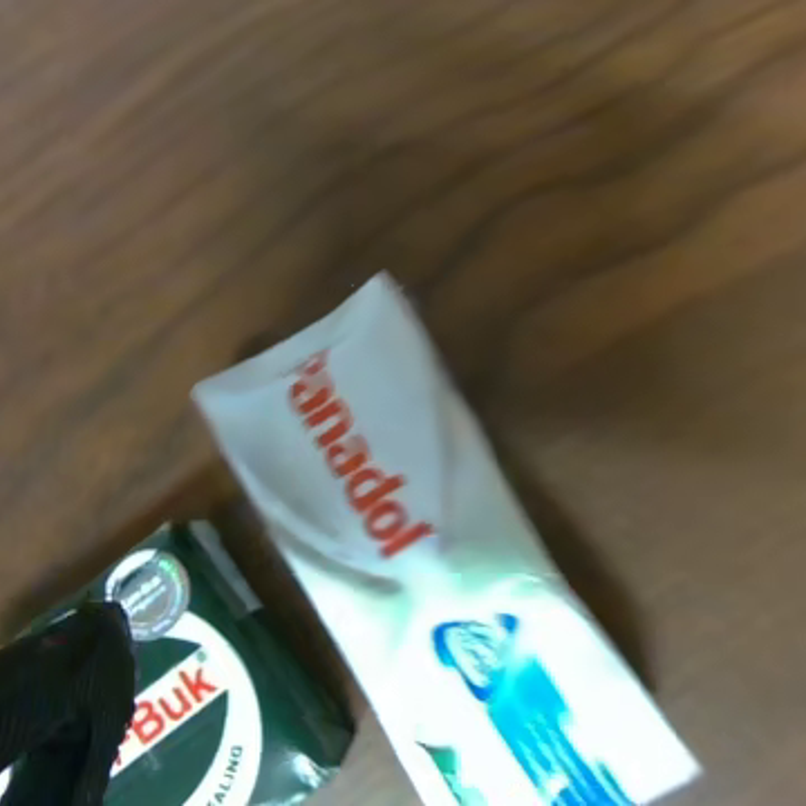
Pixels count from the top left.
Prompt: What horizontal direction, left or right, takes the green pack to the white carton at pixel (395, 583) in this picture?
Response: right

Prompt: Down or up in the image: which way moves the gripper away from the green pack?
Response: up

